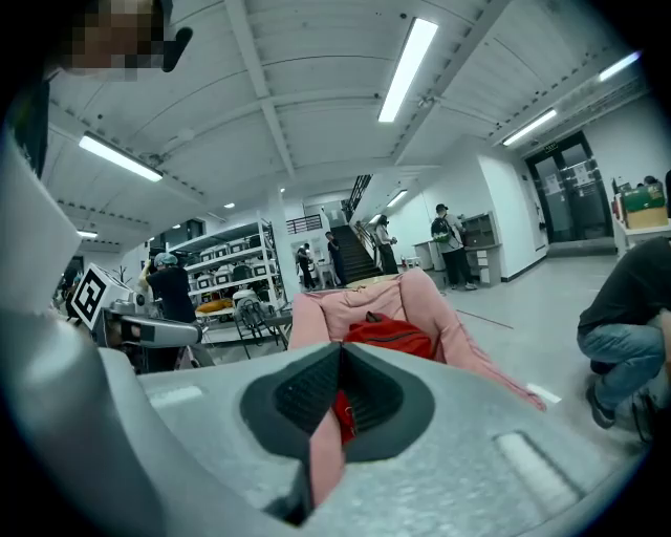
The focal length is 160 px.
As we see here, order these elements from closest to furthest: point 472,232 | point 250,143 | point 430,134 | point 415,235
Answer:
point 250,143, point 430,134, point 472,232, point 415,235

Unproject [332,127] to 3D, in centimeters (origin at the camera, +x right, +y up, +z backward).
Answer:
(-7.1, 204.2, -189.9)

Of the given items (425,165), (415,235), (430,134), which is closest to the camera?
(430,134)

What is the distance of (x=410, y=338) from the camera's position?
460 millimetres

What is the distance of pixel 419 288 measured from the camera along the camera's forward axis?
0.64 metres

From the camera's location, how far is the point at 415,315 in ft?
1.99

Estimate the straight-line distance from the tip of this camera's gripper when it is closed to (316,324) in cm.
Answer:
57.3

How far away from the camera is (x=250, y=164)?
88.86 inches

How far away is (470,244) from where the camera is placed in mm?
2673

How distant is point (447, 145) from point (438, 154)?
34.3cm

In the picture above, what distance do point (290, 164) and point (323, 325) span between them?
106.85 inches

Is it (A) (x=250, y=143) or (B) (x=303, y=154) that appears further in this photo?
(B) (x=303, y=154)

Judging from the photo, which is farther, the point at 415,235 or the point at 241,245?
the point at 415,235

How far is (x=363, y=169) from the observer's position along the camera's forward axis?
2850 mm

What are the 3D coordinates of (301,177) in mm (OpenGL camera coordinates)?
(-696, 1699, -2784)

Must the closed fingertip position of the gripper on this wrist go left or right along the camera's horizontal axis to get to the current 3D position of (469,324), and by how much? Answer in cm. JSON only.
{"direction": "right", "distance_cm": 154.1}

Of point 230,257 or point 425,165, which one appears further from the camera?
point 425,165

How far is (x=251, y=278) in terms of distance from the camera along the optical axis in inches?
89.63

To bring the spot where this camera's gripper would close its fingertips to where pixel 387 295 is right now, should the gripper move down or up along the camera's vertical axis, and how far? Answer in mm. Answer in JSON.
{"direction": "down", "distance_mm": 77}

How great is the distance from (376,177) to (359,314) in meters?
3.98

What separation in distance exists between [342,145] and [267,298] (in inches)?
111.91

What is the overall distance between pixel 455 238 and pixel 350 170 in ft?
7.70

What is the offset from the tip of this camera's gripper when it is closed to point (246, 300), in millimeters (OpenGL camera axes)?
(-1162, -389, -1756)

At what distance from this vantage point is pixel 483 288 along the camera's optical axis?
220.2 cm

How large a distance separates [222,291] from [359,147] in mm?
3547

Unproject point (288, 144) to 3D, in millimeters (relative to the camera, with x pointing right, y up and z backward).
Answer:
(-761, 1903, -2065)

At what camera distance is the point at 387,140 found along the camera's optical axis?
2.32 meters
